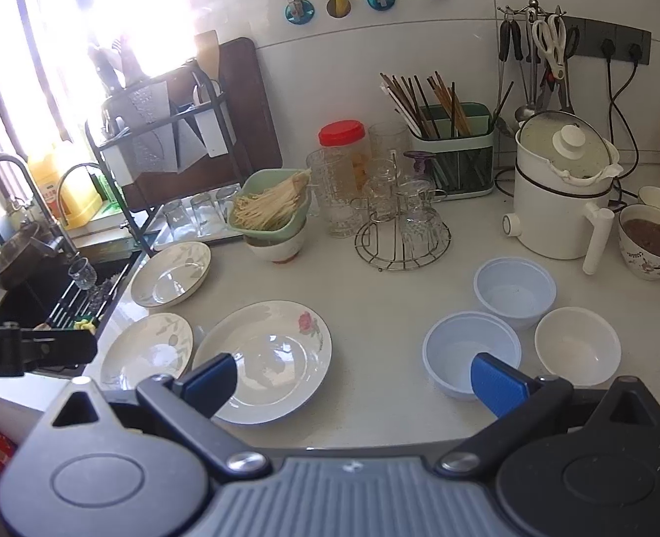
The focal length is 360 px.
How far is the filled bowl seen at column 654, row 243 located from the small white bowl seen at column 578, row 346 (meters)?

About 0.261 metres.

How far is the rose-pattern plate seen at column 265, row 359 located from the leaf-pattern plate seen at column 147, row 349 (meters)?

About 0.233 metres.

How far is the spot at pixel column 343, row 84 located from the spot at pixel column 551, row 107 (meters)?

About 0.418 metres.

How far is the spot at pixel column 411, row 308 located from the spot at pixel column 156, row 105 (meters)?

About 0.562 metres.

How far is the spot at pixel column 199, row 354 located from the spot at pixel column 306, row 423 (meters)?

About 0.188 metres.

